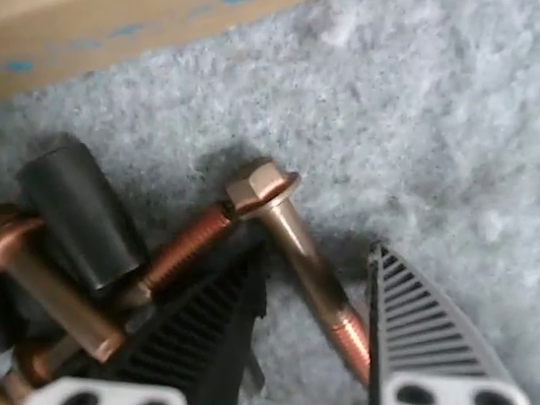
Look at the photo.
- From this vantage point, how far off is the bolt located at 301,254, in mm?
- Looks like 115 millimetres.
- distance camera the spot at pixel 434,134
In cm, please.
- Its depth is about 11.3 centimetres.
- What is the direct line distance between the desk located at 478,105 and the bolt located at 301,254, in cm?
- Approximately 5.9 centimetres.
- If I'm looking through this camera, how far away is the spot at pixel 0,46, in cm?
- Estimated at 7.4 centimetres.
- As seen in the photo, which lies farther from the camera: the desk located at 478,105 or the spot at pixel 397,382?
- The desk located at 478,105 is further.
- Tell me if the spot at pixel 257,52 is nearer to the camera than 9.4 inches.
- Yep.
